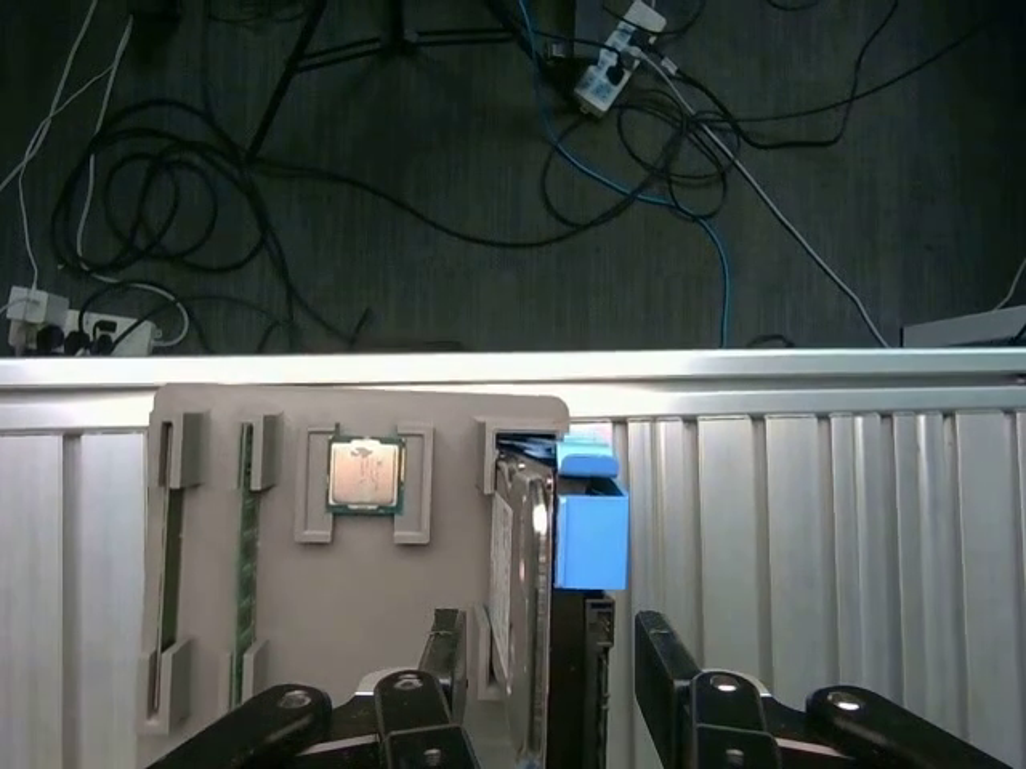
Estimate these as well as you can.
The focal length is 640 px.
Do you know how wide the chip is? around 35 mm
Of the two, the disk and the grey tray, which one is farther back? the grey tray
The disk at pixel column 529, row 599 and the grey tray at pixel column 323, row 641: distance? around 171 mm
how far the ribbed metal table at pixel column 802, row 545 from the memory stick at pixel column 246, row 545 around 292 mm
